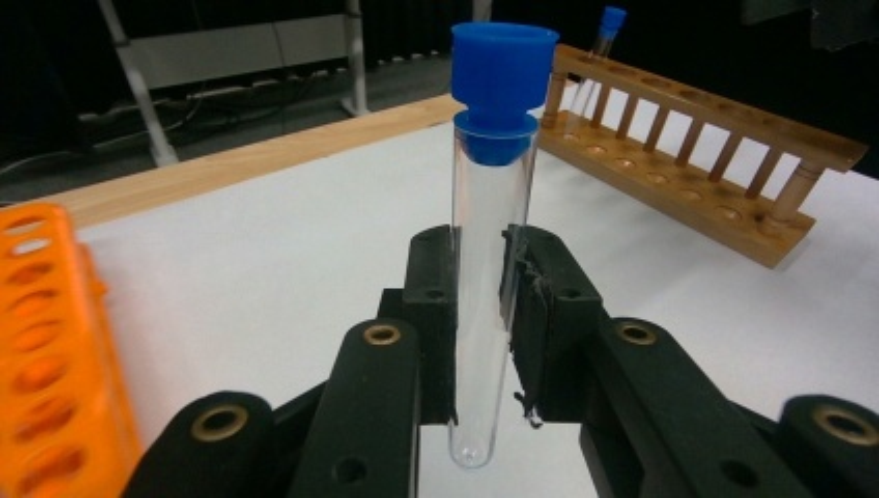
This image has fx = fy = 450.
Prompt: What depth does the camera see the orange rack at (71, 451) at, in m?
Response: Approximately 0.152 m.

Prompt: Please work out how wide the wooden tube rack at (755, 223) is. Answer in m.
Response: That'd be about 0.092 m.

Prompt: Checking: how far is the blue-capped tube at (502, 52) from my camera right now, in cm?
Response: Roughly 6.0 cm from the viewpoint.

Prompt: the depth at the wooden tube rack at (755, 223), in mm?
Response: About 329 mm.

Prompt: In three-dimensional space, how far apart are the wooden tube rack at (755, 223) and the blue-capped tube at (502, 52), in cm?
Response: It's about 35.1 cm.

